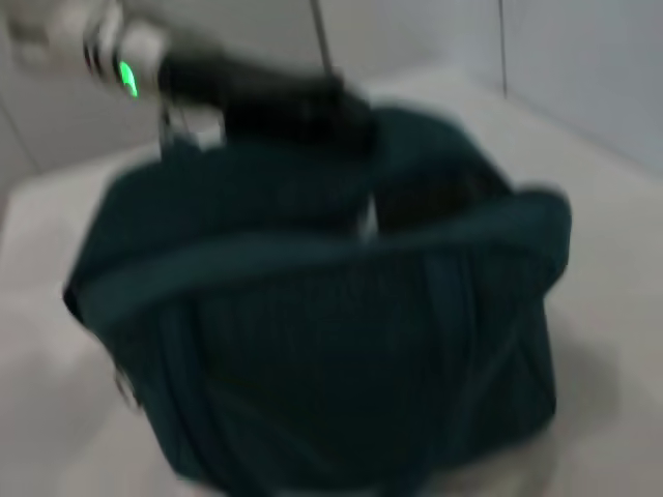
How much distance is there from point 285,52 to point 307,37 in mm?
59

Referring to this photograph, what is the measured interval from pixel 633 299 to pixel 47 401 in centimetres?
45.1

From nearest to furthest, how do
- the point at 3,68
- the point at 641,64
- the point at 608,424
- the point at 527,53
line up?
1. the point at 608,424
2. the point at 641,64
3. the point at 527,53
4. the point at 3,68

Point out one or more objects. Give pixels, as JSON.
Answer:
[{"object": "bag", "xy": [333, 341]}]

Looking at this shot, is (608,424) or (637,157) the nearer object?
(608,424)

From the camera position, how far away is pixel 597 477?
0.36m

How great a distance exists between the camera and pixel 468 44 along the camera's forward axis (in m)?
0.80

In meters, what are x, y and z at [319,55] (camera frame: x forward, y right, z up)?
(1.467, -0.044, 0.456)

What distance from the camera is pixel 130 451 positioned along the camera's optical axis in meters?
0.45

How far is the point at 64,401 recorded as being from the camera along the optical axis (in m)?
0.50

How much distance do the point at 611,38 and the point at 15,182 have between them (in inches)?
57.31

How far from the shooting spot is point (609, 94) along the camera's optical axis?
1.963 ft

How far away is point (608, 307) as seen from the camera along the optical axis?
1.504 ft

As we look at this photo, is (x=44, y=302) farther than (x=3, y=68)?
No

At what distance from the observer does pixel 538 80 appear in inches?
27.45

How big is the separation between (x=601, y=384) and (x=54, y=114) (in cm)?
141.6

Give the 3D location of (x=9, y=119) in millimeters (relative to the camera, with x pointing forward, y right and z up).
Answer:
(1474, -764, 306)

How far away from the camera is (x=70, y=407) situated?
49.2 cm
